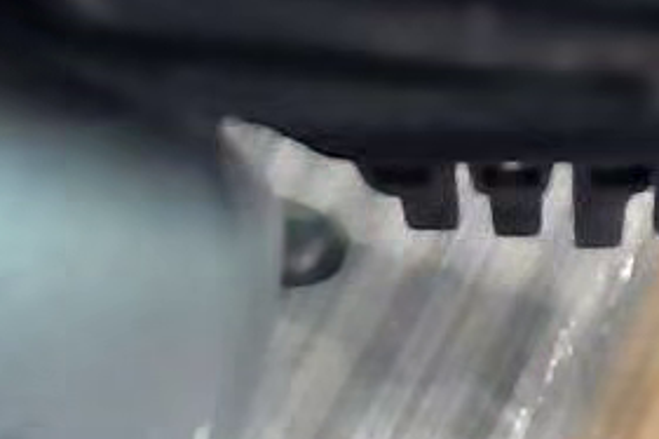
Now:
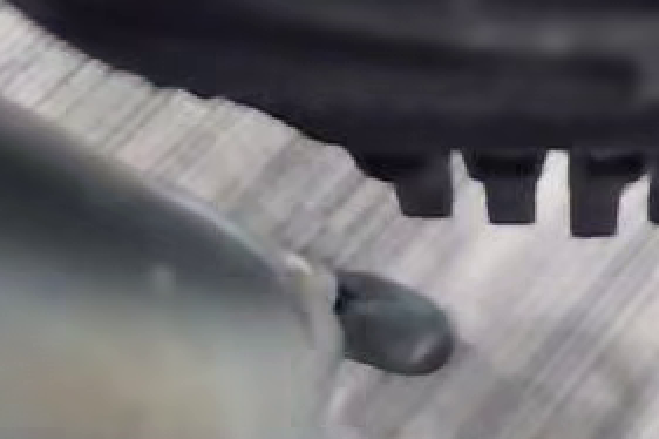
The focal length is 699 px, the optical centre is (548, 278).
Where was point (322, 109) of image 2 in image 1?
on the gripper
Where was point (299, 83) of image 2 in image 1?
on the gripper
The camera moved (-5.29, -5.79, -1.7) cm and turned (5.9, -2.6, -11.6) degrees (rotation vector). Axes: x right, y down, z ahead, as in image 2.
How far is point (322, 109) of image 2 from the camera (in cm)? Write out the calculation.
In image 1: it moves with the camera, so can't triangulate
Depth: about 6.5 cm
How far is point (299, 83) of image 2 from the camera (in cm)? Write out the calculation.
In image 1: it moves with the camera, so can't triangulate
Depth: about 6.1 cm
